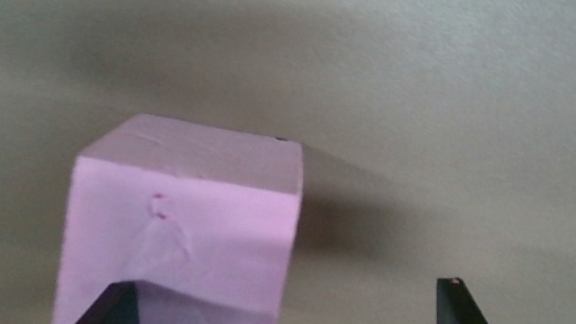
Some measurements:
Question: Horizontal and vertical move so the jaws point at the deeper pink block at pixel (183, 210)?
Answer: 1.1 in to the left and 1.3 in up.

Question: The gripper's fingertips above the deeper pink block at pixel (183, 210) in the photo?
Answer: No.

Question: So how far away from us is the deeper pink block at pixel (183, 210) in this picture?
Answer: About 5.5 in.

